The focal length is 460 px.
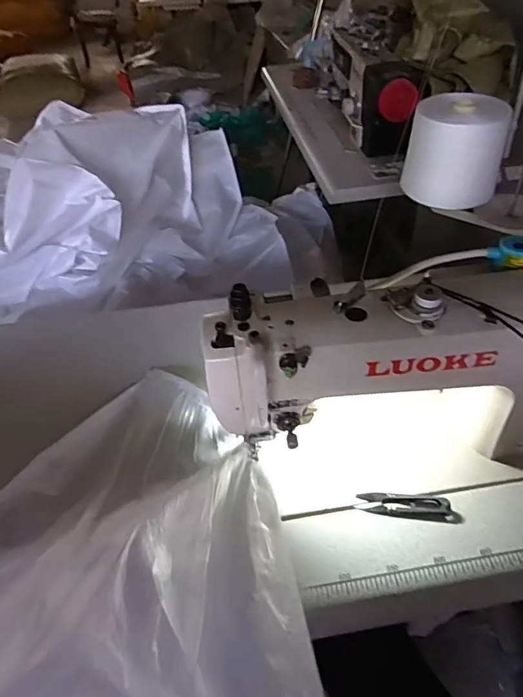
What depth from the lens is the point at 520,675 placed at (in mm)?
1053

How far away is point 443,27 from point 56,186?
1.012 m

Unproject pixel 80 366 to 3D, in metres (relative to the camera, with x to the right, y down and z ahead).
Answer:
(-0.342, 0.032, 0.883)

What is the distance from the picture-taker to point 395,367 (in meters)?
0.433

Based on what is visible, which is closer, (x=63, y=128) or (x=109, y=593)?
(x=109, y=593)

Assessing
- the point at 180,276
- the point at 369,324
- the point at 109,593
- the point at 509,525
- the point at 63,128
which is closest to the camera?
the point at 109,593

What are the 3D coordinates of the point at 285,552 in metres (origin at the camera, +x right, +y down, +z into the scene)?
(0.024, 0.203, 0.469)

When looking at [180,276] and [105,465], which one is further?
[180,276]

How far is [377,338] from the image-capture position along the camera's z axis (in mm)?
418

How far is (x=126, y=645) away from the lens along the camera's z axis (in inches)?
12.00

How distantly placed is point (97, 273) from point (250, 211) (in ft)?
2.212

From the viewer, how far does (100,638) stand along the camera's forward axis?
0.302 meters

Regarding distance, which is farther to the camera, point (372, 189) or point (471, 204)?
point (372, 189)

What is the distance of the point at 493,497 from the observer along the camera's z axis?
0.528 metres

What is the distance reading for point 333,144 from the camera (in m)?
1.374

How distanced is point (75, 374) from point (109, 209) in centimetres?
37.4

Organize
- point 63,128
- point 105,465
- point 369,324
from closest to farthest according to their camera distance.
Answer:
point 369,324, point 105,465, point 63,128

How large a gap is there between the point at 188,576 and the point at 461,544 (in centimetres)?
30.3

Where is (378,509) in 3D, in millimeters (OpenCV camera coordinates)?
(134, 184, 533)

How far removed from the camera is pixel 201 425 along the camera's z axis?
0.613 metres

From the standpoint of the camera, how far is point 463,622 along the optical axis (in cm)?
116.2

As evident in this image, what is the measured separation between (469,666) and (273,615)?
1.024 m

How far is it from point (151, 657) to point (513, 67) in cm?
133.9
